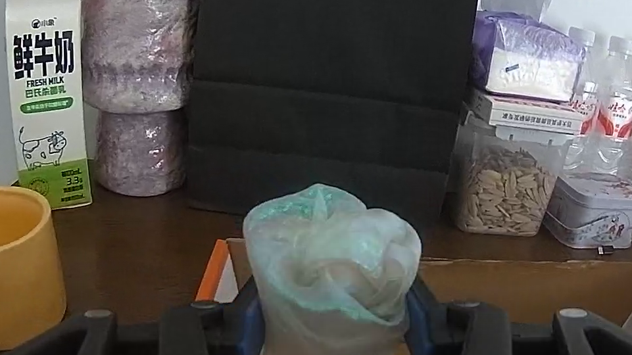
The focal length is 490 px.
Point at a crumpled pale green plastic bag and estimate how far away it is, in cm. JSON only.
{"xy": [334, 289], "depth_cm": 11.9}
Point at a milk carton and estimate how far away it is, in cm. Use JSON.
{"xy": [48, 85], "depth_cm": 38.5}
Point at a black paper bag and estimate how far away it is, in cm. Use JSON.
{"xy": [340, 39], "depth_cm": 43.6}
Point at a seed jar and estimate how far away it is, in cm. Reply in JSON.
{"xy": [505, 194], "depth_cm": 47.6}
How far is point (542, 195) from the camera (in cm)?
48.0
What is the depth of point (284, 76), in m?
0.446
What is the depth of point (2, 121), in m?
0.558
